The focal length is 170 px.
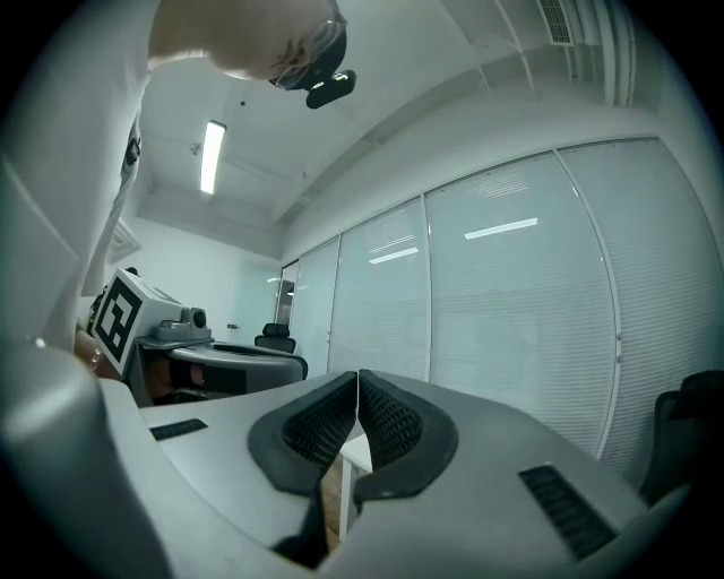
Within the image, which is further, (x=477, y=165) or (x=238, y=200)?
(x=238, y=200)

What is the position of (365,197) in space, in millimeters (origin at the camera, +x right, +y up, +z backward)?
(36, 1067, -1877)

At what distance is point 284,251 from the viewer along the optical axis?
342.2cm

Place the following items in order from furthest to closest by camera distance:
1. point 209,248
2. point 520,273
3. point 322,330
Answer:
1. point 209,248
2. point 322,330
3. point 520,273

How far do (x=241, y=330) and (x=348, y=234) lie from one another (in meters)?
2.557

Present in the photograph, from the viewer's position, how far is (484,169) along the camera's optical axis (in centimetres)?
96.7

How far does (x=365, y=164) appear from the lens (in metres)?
2.062

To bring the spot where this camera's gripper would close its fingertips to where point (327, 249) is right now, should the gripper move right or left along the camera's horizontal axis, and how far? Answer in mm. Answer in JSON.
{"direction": "left", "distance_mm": 463}

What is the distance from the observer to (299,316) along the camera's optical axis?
236.6 centimetres

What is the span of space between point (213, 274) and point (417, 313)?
131.83 inches

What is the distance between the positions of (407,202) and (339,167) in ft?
5.405

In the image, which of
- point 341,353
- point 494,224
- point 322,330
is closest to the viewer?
point 494,224

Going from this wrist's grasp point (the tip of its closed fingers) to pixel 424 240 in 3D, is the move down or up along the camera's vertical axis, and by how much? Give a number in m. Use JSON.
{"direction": "up", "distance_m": 0.418}

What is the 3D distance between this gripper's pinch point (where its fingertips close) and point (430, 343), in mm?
1084

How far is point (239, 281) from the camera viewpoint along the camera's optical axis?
9.137ft

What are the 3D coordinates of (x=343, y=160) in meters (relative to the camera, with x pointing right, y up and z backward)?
(-0.297, 1.941, -2.235)

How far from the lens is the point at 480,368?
31.66 inches

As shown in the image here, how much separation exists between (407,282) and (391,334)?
41.6 centimetres

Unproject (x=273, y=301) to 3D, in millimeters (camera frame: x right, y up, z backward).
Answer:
(-1788, -272, -3176)

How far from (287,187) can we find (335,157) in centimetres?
109.6

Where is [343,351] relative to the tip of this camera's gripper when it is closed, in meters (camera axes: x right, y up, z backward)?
(-0.182, -0.560, -1.481)

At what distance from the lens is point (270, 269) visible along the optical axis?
326.0 centimetres

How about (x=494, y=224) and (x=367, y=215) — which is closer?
(x=494, y=224)

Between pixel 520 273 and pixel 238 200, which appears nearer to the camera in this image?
pixel 520 273

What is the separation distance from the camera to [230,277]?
2.678 m

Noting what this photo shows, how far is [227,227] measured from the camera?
2.733 metres

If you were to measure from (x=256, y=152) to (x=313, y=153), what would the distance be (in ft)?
2.944
